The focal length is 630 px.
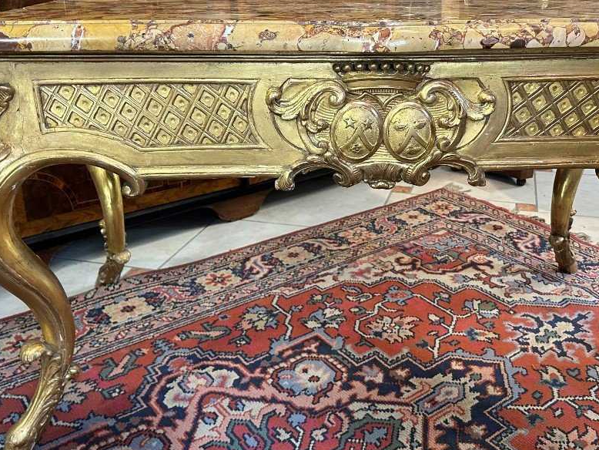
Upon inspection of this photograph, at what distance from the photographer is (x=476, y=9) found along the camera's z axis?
1089mm

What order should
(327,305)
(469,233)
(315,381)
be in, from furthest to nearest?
(469,233)
(327,305)
(315,381)

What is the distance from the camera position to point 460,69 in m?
0.94

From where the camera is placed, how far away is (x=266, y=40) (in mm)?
887

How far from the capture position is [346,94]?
957 millimetres

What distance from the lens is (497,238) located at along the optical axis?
2091 mm

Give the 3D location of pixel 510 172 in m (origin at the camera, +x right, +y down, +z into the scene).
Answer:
(0.92, -0.23, 2.67)

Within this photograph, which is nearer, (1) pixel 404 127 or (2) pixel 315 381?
(1) pixel 404 127

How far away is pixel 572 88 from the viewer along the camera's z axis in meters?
0.96

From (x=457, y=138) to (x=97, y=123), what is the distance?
1.84 feet

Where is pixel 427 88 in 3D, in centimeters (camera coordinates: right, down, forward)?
(20, -21, 94)

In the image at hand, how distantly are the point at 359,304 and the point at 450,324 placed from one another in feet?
0.84

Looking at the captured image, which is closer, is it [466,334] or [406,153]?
[406,153]

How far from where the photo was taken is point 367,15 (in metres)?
0.99

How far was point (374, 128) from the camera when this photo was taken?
38.4 inches

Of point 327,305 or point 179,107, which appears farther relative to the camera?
point 327,305

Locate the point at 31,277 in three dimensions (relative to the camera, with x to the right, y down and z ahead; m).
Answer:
(-0.45, 0.09, 1.13)

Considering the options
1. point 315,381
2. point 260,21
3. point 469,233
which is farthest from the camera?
point 469,233

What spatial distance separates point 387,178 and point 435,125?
0.12 meters

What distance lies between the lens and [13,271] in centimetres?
110

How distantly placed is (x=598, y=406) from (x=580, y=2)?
84cm

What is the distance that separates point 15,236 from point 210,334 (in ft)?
2.06

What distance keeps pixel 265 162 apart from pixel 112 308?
924 mm
